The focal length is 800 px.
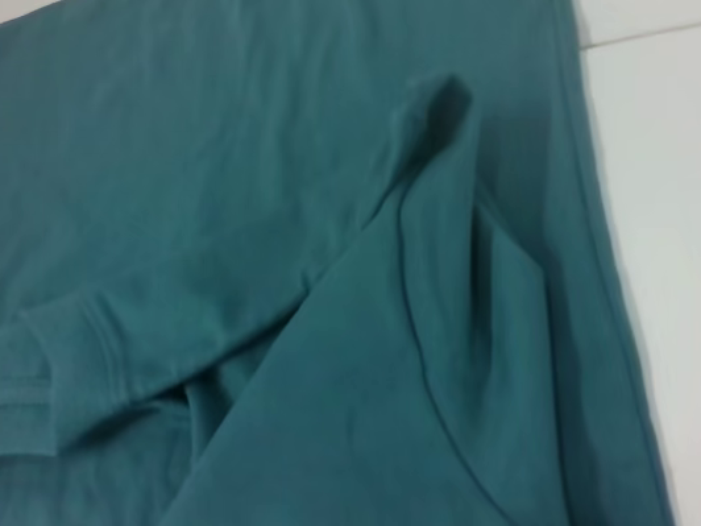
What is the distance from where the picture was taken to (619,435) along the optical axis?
23.4 cm

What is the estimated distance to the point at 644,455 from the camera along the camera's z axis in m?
0.23

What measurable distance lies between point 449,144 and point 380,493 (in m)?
0.13

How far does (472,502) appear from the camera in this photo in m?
0.24

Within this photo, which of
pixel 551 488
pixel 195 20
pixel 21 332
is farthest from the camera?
pixel 195 20

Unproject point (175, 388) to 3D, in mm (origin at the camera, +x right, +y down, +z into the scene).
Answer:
(-65, 47, 298)

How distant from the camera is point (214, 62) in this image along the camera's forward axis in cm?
41.6

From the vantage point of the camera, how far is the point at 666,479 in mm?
225

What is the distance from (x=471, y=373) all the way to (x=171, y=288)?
131 mm

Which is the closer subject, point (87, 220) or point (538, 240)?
point (538, 240)

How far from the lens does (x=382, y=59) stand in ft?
1.19

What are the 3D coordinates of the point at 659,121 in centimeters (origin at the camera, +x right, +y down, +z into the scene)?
(11.0, -5.0, 28.8)

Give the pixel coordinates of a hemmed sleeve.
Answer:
(63, 373)

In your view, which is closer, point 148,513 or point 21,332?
point 148,513

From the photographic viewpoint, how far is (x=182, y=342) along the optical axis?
301 millimetres

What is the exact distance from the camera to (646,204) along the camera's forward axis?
0.894 ft

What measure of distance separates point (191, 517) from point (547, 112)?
195 millimetres

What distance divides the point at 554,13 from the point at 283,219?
142 millimetres
